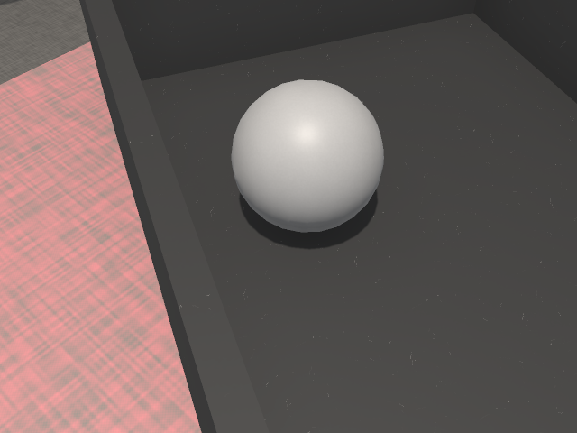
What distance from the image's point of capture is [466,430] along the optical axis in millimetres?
224

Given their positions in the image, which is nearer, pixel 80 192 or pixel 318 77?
pixel 80 192

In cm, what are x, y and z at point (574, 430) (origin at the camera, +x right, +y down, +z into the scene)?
(10.3, 7.7, 22.4)

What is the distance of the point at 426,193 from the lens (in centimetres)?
30.7

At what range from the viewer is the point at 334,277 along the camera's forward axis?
10.67 inches

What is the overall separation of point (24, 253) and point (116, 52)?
5.57 inches

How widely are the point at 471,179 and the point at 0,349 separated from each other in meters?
0.229

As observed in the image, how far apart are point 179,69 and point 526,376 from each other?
257mm

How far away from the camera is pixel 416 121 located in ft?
1.134

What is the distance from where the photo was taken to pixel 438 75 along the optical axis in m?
0.376

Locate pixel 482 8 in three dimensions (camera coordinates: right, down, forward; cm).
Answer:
(13.0, -13.9, 41.6)

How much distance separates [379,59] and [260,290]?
190 millimetres

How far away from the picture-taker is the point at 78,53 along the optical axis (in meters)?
0.398

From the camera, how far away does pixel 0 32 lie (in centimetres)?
182.0

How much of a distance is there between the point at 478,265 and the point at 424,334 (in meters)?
0.046

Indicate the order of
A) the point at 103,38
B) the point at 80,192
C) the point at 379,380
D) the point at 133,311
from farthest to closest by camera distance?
the point at 80,192 → the point at 133,311 → the point at 379,380 → the point at 103,38

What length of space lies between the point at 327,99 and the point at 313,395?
115mm

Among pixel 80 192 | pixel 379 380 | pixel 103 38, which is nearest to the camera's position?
pixel 103 38

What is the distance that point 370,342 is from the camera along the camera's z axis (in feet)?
0.816

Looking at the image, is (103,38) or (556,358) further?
(556,358)

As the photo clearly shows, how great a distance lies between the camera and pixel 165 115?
34.9 cm

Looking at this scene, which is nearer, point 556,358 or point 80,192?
point 556,358

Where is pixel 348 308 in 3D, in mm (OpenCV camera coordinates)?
(25, 38, 260)
